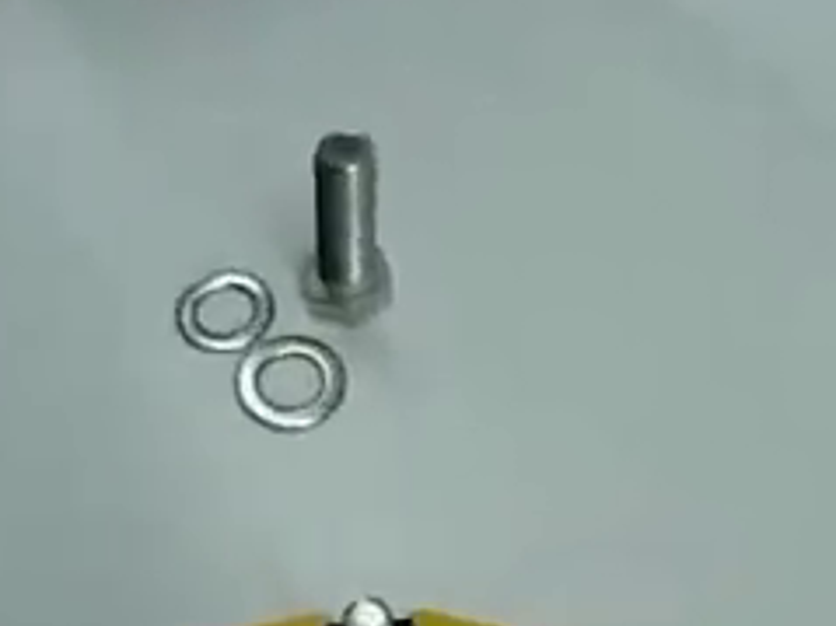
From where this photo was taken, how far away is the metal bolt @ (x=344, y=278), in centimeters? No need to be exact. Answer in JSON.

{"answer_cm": 25}

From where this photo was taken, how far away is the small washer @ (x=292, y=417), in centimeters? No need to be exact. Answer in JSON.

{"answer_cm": 24}

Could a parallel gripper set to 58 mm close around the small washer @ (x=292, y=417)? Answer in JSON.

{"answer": true}

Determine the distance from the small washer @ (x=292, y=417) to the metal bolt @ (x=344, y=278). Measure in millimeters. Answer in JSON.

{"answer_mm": 51}

